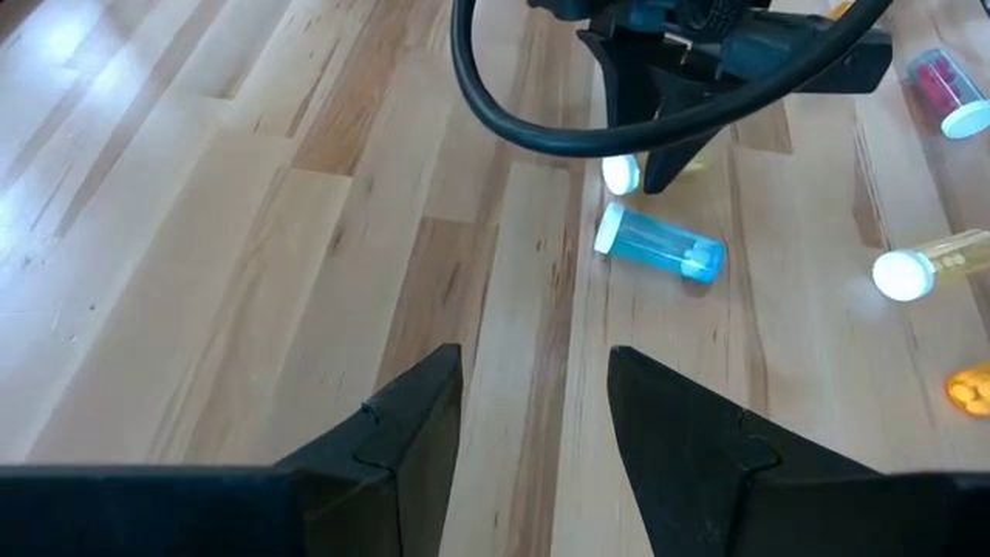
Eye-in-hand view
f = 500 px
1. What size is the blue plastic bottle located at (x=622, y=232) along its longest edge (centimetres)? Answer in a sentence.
Along its longest axis, the blue plastic bottle located at (x=622, y=232) measures 6.5cm.
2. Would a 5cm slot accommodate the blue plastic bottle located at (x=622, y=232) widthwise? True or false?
True.
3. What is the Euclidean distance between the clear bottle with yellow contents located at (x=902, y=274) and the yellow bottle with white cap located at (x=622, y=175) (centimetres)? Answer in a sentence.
The direct distance between the clear bottle with yellow contents located at (x=902, y=274) and the yellow bottle with white cap located at (x=622, y=175) works out to 15.4cm.
